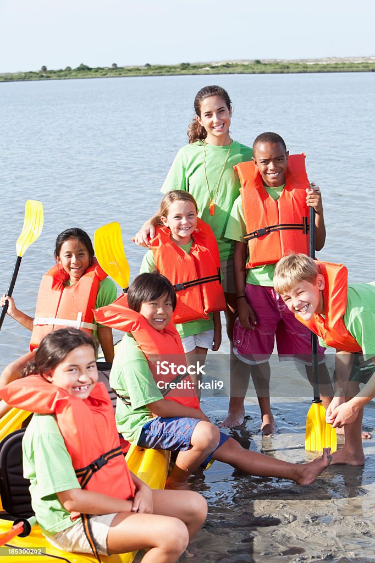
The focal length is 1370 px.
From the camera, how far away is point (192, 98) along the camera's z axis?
66437 millimetres

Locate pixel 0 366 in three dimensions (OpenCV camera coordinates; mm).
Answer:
(-1430, 649, 10492)

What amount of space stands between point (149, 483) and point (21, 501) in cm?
55

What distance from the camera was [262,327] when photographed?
7664 mm

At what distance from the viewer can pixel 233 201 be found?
308 inches

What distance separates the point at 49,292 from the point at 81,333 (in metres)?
2.76

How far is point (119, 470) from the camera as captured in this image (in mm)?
4961

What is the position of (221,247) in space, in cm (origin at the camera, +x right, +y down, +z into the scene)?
(20, -20, 792)

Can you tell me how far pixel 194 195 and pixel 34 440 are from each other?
10.9 feet

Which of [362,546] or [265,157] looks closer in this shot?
[362,546]

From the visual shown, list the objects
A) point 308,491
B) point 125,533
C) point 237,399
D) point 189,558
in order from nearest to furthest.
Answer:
point 125,533 → point 189,558 → point 308,491 → point 237,399

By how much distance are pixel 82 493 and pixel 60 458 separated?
0.14 m

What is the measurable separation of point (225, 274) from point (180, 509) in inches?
116

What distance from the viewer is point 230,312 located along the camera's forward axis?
8172mm

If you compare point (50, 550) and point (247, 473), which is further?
point (247, 473)

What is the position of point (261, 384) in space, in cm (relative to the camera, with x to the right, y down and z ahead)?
(43, 61, 806)

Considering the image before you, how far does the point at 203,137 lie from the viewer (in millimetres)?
8039

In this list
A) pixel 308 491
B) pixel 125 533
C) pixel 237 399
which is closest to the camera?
pixel 125 533

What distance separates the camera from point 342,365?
6.96m

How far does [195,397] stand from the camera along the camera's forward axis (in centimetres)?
639

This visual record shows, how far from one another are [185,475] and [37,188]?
19208mm

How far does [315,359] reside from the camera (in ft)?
24.7

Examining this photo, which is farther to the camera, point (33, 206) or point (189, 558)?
point (33, 206)
